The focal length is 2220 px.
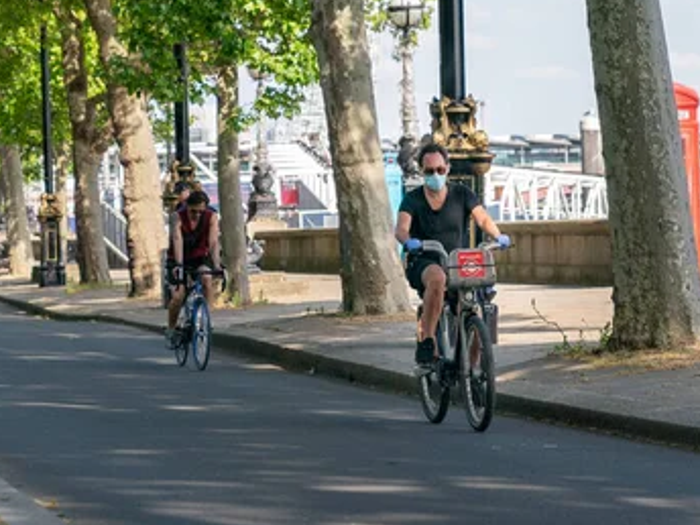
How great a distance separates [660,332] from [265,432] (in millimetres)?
3841

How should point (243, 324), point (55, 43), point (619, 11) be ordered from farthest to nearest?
point (55, 43), point (243, 324), point (619, 11)

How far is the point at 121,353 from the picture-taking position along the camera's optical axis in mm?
23485

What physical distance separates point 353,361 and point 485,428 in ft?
18.1

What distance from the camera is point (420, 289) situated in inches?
548

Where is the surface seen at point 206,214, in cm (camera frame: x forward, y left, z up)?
(2034, 131, 44)

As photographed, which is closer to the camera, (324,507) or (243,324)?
(324,507)

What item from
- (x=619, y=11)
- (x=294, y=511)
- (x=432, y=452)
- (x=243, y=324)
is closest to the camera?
(x=294, y=511)

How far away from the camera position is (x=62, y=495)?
9910 millimetres

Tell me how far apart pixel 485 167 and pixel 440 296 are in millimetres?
7199

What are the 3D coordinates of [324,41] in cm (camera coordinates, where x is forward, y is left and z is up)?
(2438, 28, 242)

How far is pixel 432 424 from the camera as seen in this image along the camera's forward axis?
13741 mm

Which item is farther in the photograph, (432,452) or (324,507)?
(432,452)

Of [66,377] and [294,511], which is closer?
[294,511]

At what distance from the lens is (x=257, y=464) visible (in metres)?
11.2

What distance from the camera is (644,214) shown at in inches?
630

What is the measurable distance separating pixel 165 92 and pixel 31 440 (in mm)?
18974

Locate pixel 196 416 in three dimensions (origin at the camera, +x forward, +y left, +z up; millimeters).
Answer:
(14471, 1000, -1000)

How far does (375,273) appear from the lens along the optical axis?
79.2 ft

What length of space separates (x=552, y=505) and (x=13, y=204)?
192ft

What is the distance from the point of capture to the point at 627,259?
16.0m

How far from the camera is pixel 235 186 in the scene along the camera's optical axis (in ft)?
106

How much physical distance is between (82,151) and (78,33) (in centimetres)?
251
